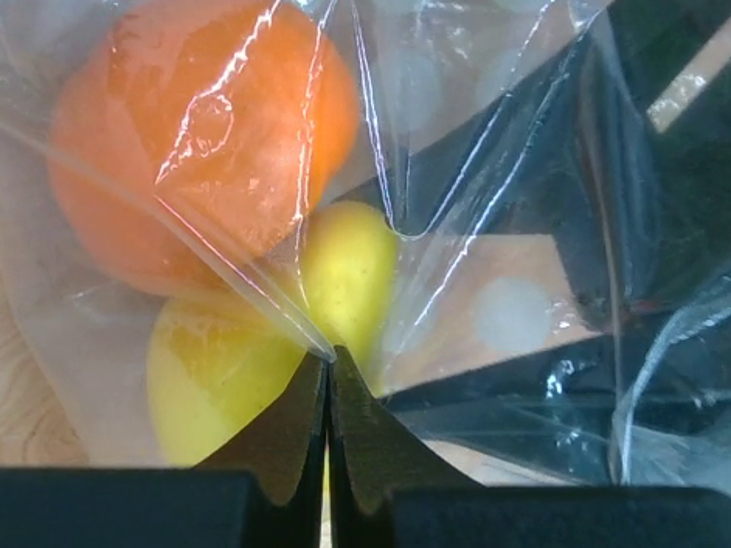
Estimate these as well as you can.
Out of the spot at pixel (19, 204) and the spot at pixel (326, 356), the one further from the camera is the spot at pixel (19, 204).
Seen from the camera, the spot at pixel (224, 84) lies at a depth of 144mm.
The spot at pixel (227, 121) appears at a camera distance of 145mm.
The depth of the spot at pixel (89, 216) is 151mm.
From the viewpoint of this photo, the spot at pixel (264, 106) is 146mm away.
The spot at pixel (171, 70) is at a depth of 144mm.
